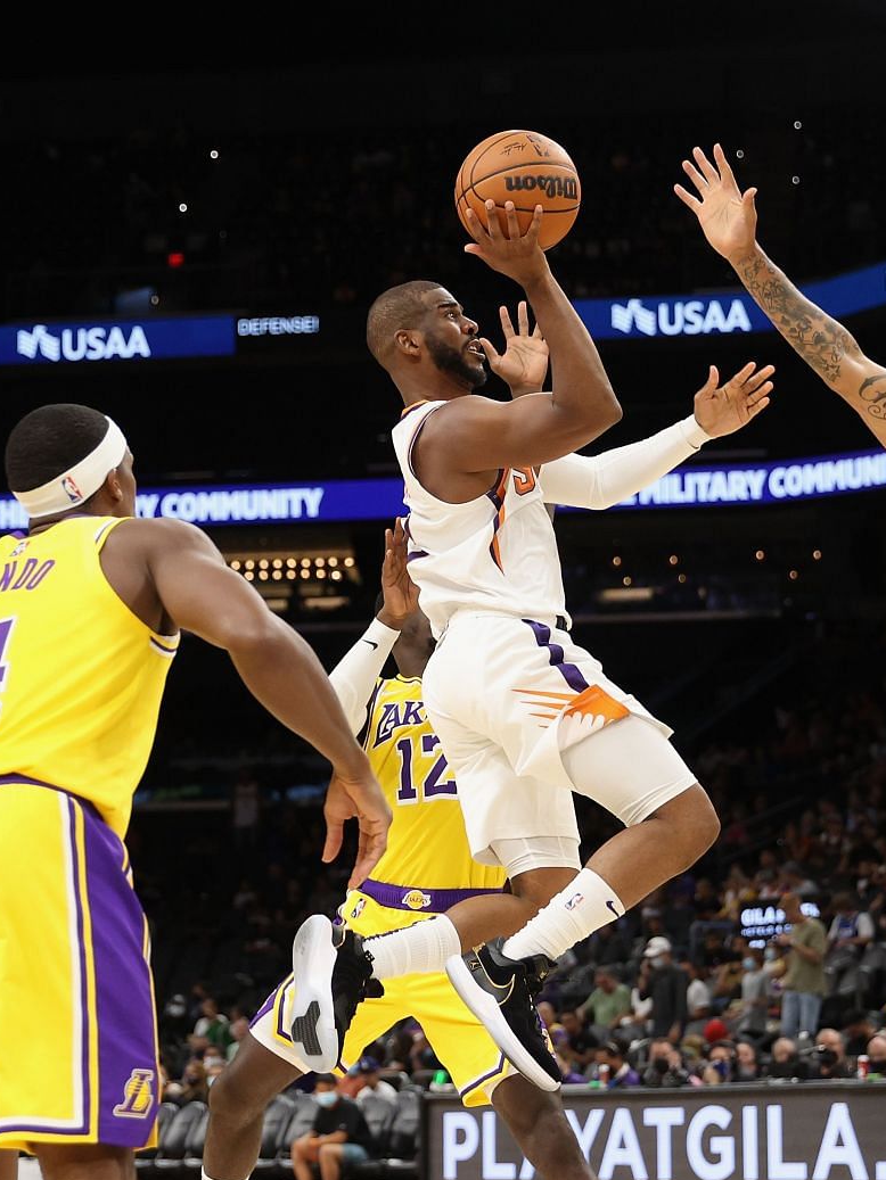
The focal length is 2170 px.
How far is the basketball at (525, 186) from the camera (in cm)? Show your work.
Endpoints: (461, 164), (580, 204)
Actual span ≈ 31.5 cm
Span in the image = √((580 - 461)² + (204 - 164)²) = 126 px
Depth = focal length · actual span / span in the image = 2170 · 31.5 / 126 = 542.5 cm
